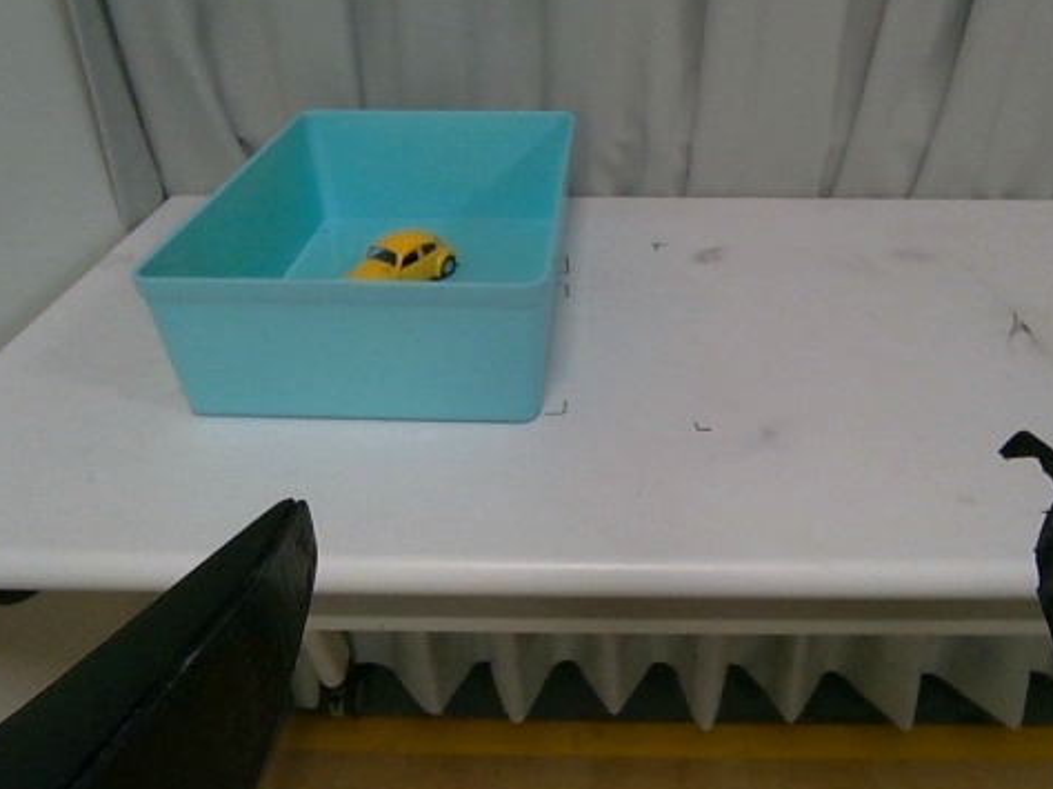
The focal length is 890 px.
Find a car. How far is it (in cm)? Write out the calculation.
Position in the image: (409, 252)
Opposite edges: (365, 254), (454, 254)
Size in the image = 454 - 365 = 89 px
Real size ≈ 6.6 cm
Depth = focal length * real size / size in the image = 890 * 6.6 / 89 = 66.0 cm
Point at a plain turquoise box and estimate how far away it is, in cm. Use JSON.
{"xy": [285, 256], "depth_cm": 69.5}
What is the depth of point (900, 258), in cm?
74.0
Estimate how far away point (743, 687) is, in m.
0.959
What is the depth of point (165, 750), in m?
0.071
